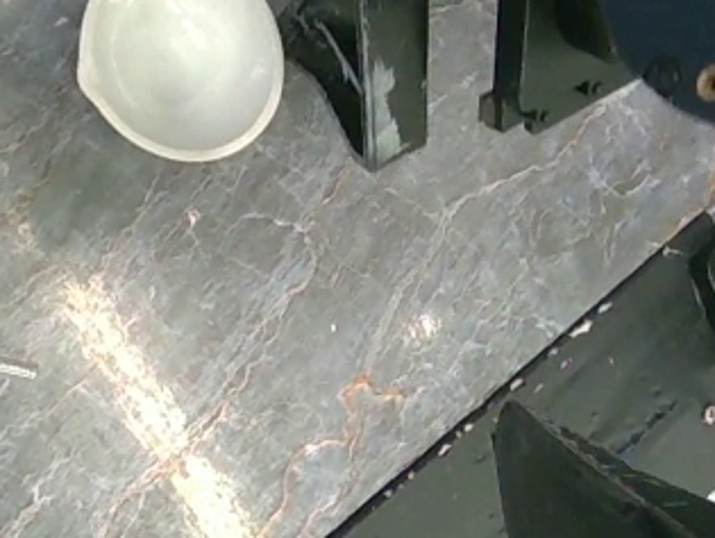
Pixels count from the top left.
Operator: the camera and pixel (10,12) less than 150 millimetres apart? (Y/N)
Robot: N
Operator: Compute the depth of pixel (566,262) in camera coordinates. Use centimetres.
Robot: 38.8 centimetres
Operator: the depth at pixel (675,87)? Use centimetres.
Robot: 13.6 centimetres
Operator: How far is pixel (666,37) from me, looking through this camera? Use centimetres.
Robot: 13.6 centimetres
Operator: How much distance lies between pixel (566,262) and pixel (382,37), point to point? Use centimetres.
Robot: 18.5 centimetres
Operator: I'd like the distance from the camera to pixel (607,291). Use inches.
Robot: 15.8 inches
